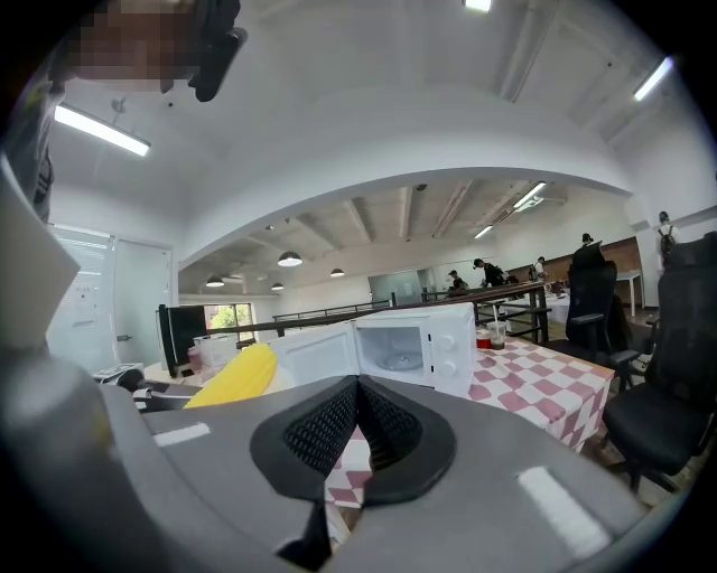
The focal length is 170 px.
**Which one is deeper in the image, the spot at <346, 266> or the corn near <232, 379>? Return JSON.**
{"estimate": "spot at <346, 266>"}

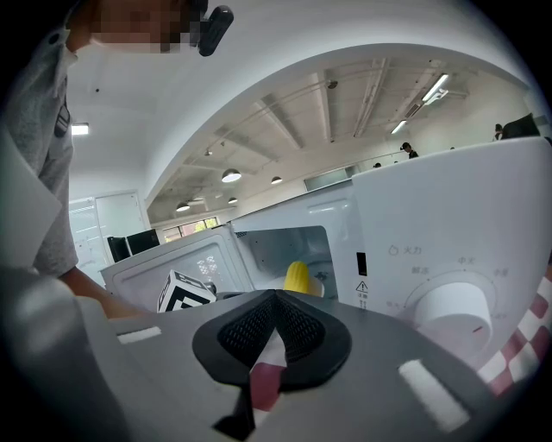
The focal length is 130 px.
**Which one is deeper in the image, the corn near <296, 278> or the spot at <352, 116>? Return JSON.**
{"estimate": "spot at <352, 116>"}

